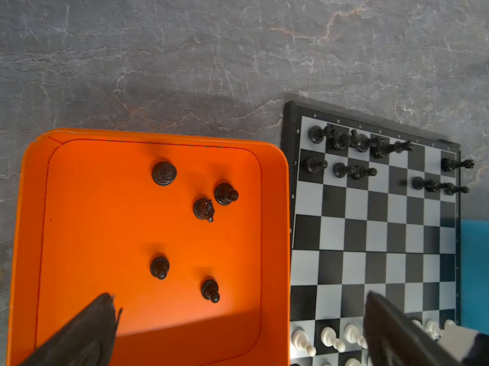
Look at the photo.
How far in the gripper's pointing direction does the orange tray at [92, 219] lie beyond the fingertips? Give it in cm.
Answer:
11.1 centimeters
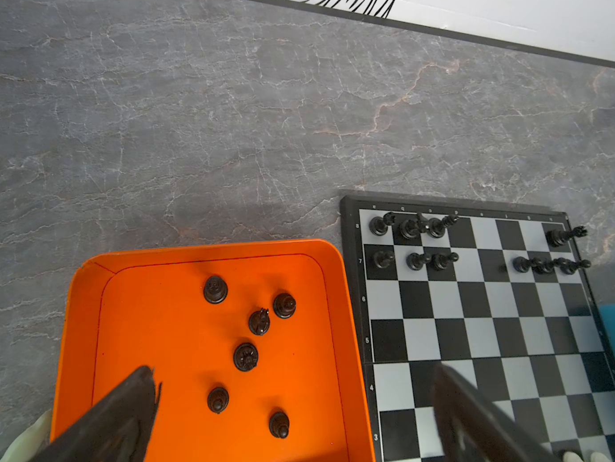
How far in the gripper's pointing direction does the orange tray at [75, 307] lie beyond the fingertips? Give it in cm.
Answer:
8.2 centimeters
